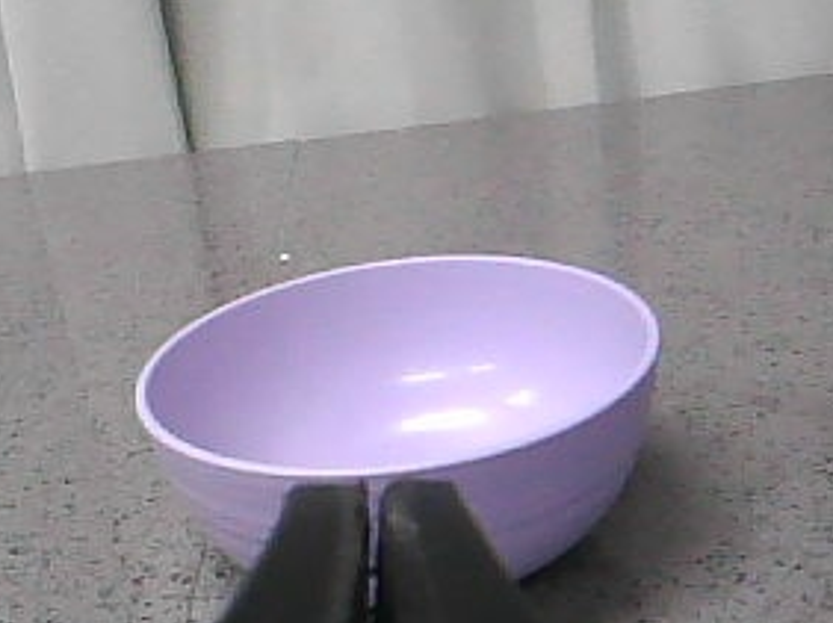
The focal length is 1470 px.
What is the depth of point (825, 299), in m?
0.516
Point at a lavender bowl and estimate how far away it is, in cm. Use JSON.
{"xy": [491, 376], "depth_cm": 41.9}
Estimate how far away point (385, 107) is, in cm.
83.4
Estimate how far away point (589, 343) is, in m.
0.397
